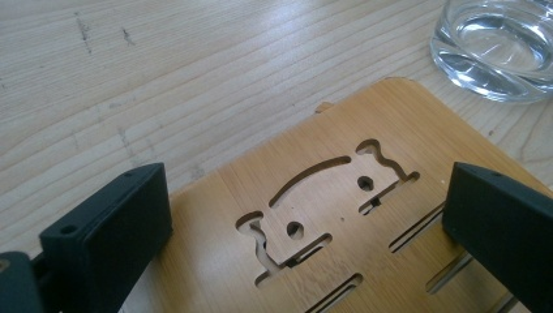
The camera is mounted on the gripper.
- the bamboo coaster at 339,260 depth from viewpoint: 8.4 centimetres.
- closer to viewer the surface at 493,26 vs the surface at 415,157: The surface at 415,157.
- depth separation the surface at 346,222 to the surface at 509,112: 4.2 centimetres.
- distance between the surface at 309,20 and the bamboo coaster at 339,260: 13.9 centimetres.
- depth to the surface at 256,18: 16.7 centimetres.
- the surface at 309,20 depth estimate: 16.6 centimetres.
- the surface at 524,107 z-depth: 13.3 centimetres.
